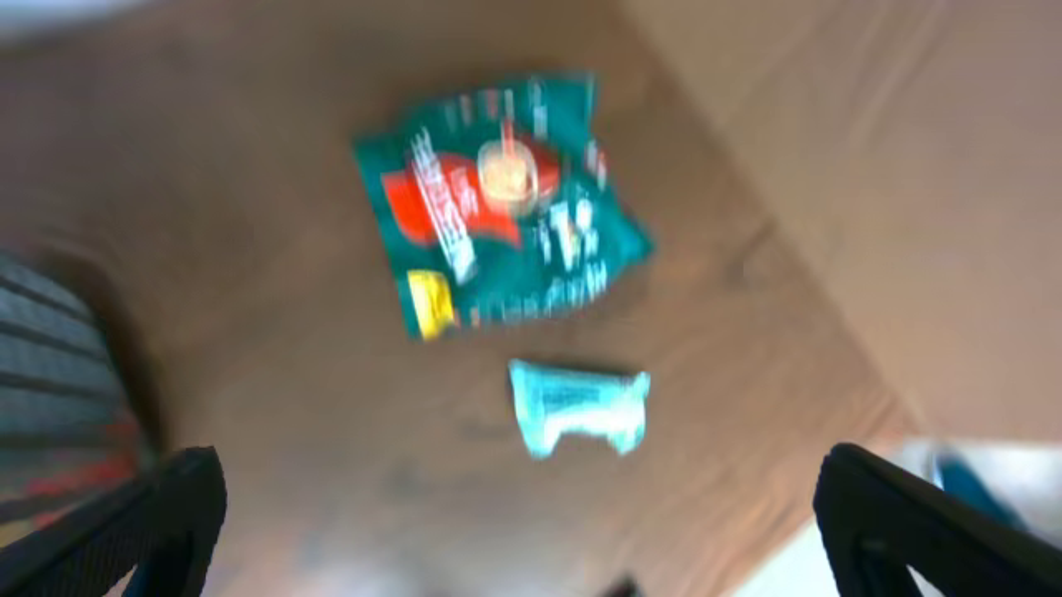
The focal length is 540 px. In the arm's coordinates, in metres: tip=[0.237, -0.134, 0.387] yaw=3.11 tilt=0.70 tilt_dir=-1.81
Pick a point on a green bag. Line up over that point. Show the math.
Green bag: at (498, 199)
Spot straight below the gripper: (450, 447)
Gap right in the picture ≈ 0.028 m
Gap up in the picture ≈ 0.200 m
Picture right, in the arm's axes = (cos(yaw), sin(yaw)) = (cos(3.11), sin(3.11)) = (-1.000, 0.032)
Picture up, in the arm's axes = (-sin(yaw), cos(yaw)) = (-0.032, -1.000)
Move = gap right × picture right + gap up × picture up = 0.028 × (-1.000, 0.032) + 0.200 × (-0.032, -1.000) = (-0.034, -0.199) m
New position = tip + move = (0.237, -0.134) + (-0.034, -0.199) = (0.203, -0.333) m
Distance to move = √((-0.034)² + (-0.199)²) = 0.202 m
Lined up before moving (within 0.02 m)? 0.202 ≥ 0.02, so no
